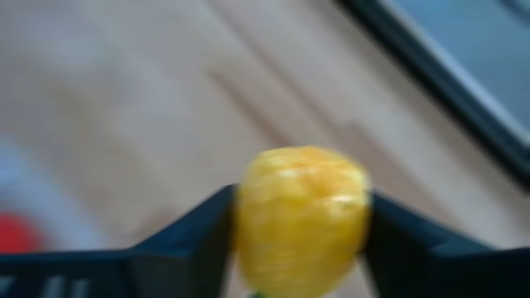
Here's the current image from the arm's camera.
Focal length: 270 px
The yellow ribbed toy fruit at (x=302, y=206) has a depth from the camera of 3.1 inches.
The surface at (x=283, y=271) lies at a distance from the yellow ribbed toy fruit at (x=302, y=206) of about 0.8 inches.
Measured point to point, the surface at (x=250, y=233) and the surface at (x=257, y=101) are 6.5 inches apart.
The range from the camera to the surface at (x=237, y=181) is 8.7 inches.
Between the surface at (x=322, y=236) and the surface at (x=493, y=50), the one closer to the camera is the surface at (x=322, y=236).
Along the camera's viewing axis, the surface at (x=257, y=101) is 9.2 inches out.
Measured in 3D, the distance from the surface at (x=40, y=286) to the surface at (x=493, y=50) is 13.5 inches.
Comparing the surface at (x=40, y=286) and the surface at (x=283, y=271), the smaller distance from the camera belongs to the surface at (x=40, y=286).
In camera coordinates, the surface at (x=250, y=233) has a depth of 3.3 inches.
